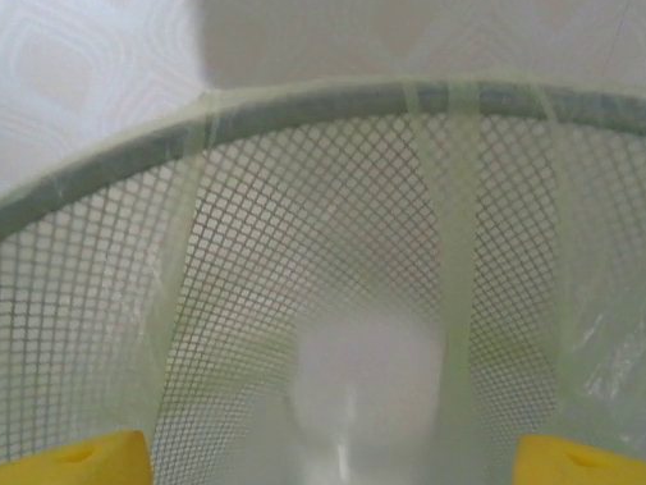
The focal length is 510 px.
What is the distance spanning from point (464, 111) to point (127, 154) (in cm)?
8.1

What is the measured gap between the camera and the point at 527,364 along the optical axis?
0.173 metres

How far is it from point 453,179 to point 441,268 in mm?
34

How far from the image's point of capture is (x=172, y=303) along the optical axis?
0.147 metres

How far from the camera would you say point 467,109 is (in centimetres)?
12.3

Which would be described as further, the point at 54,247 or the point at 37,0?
the point at 37,0

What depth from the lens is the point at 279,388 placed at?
19.7 centimetres

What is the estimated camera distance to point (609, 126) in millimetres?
117

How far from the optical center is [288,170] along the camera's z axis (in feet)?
0.443

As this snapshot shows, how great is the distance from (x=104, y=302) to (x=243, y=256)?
1.58 inches

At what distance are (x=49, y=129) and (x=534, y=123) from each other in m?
0.177

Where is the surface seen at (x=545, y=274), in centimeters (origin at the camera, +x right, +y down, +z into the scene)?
(6.5, 0.9, 14.5)

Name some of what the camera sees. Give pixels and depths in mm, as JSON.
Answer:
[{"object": "bin", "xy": [303, 100], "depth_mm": 125}]

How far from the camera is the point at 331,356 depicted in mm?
194

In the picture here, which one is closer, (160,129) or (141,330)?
(160,129)

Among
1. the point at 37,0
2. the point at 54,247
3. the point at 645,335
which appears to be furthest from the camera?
the point at 37,0

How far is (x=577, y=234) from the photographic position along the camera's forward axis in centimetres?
13.2

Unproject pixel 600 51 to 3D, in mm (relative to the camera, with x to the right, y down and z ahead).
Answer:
(120, -82, 218)
